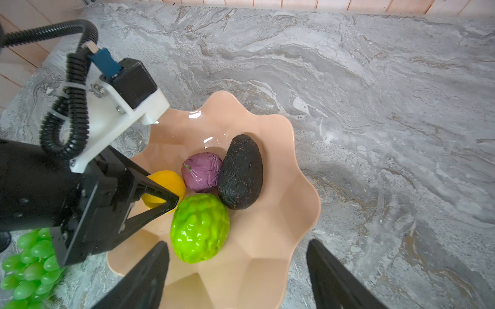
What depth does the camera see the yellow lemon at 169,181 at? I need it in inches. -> From where the picture was taken, the yellow lemon at 169,181 is about 8.6 inches away.
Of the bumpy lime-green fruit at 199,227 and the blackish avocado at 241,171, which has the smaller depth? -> Between the bumpy lime-green fruit at 199,227 and the blackish avocado at 241,171, the one that comes first in depth is the bumpy lime-green fruit.
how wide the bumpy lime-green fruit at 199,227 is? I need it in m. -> The estimated width of the bumpy lime-green fruit at 199,227 is 0.066 metres.
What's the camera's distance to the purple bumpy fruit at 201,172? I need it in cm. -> The camera is separated from the purple bumpy fruit at 201,172 by 22.1 centimetres.
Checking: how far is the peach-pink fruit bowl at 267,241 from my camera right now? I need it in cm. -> The depth of the peach-pink fruit bowl at 267,241 is 20.1 centimetres.
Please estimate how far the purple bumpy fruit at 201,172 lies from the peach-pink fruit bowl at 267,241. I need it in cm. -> The vector from the purple bumpy fruit at 201,172 to the peach-pink fruit bowl at 267,241 has a length of 11.0 centimetres.
